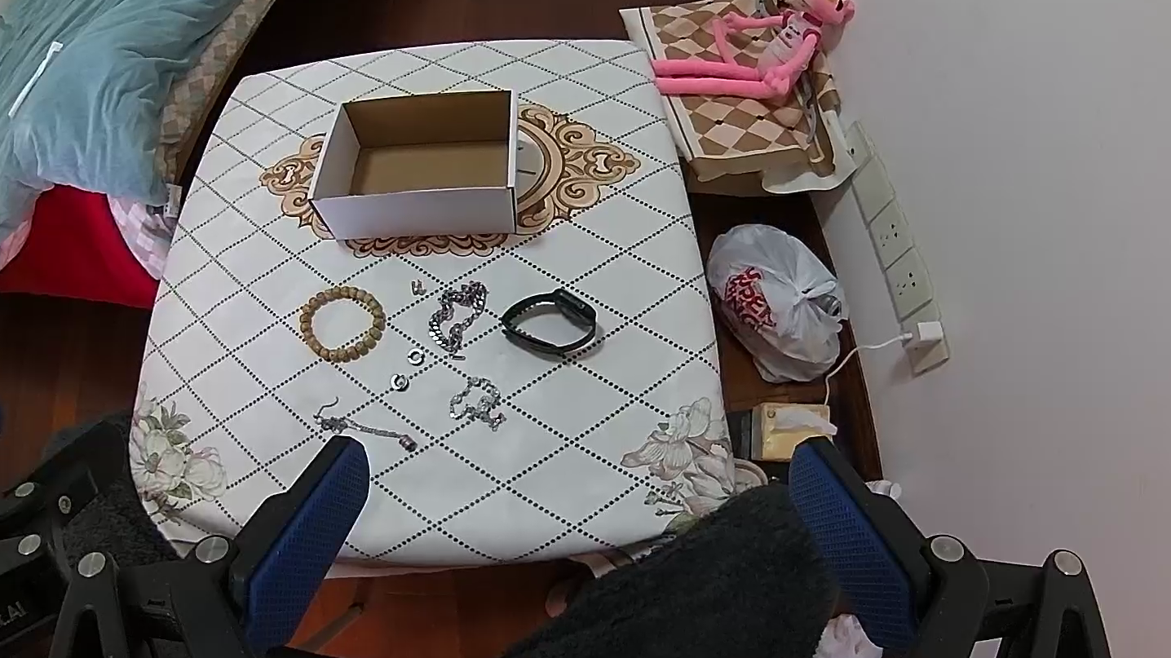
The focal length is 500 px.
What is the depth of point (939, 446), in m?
0.590
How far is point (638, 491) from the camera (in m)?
0.371
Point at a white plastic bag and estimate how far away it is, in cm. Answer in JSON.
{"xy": [779, 299], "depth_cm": 75.0}
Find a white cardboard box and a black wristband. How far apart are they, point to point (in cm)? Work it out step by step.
White cardboard box: pixel (404, 163), depth ≈ 48.6 cm
Black wristband: pixel (572, 306), depth ≈ 40.8 cm
Difference across the image ≈ 22.8 cm
Depth difference = 48.6 - 40.8 = 7.8 cm
Straight-line distance = √(difference across the image² + depth difference²) = √(22.8² + 7.8²) = 24.1 cm
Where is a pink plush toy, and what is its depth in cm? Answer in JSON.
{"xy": [811, 5], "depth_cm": 71.5}
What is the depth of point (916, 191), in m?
0.635
